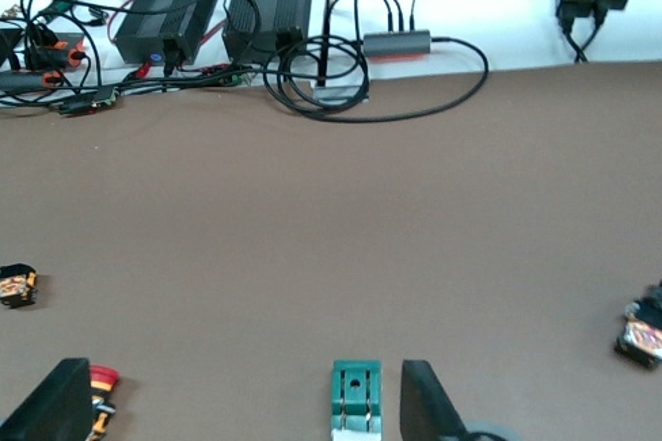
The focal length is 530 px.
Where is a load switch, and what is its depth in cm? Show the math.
Location: (361, 430)
Opposite edges: (330, 436), (381, 436)
Size in the image = 381 − 330 = 51 px
True size ≈ 4.2 cm
Distance = focal length × true size / size in the image = 530 × 4.2 / 51 = 43.6 cm
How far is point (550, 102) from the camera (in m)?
0.659
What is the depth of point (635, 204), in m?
0.557
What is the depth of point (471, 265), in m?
0.549
